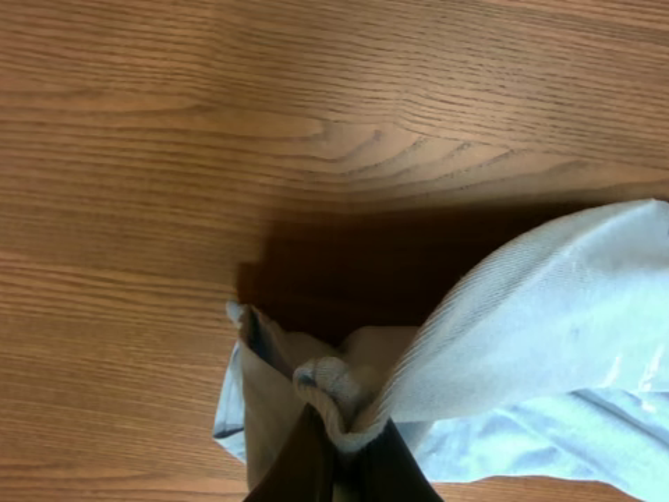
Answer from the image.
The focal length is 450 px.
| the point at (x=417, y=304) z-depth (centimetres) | 33.5 |
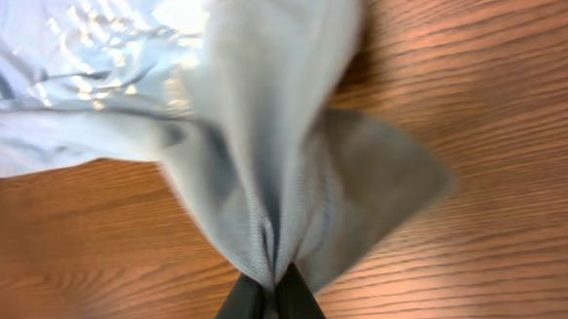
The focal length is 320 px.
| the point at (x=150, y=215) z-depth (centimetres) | 36.6 |
